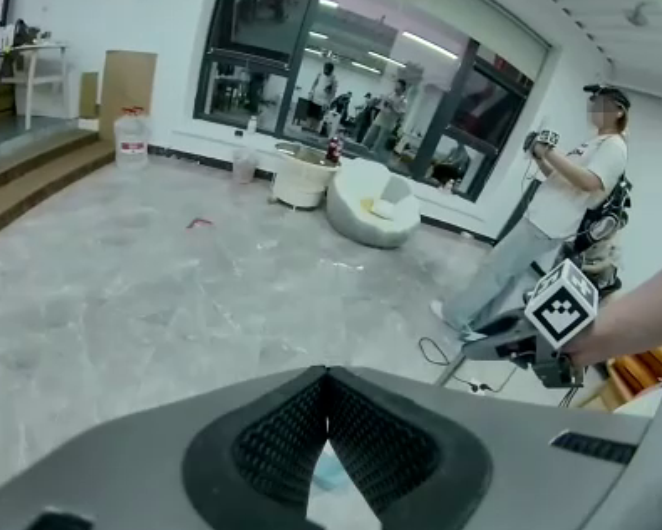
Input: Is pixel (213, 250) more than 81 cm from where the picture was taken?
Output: yes
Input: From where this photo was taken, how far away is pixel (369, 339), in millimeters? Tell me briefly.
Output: The camera sees pixel (369, 339) at a depth of 1233 mm.
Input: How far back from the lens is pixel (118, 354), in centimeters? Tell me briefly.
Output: In camera coordinates, pixel (118, 354) has a depth of 74 cm.
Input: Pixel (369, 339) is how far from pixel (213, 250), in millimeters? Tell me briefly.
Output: A straight line from pixel (213, 250) to pixel (369, 339) would be 970 mm long.
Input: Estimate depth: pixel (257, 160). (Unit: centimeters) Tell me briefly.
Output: The z-distance from the camera to pixel (257, 160) is 218 cm.
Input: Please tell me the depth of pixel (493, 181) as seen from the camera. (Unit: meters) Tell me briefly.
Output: The z-distance from the camera to pixel (493, 181) is 2.80 m.
